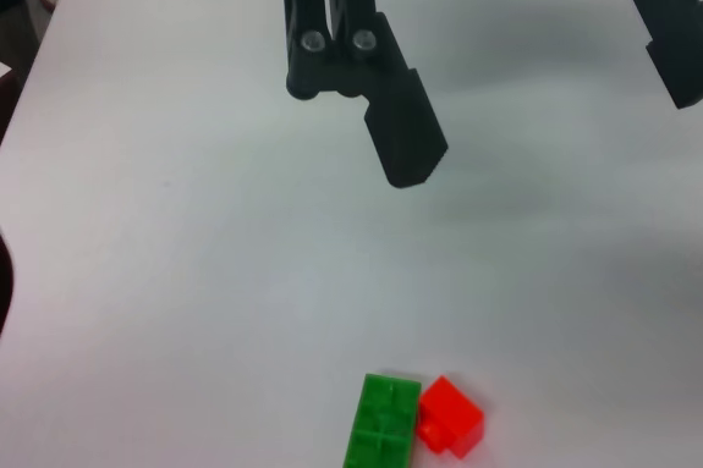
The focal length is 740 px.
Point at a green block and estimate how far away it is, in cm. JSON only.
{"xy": [382, 424], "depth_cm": 20.2}
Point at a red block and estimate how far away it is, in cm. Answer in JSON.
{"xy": [449, 417], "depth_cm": 19.9}
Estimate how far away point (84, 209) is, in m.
0.268
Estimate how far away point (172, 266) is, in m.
0.250
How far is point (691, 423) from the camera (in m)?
0.206
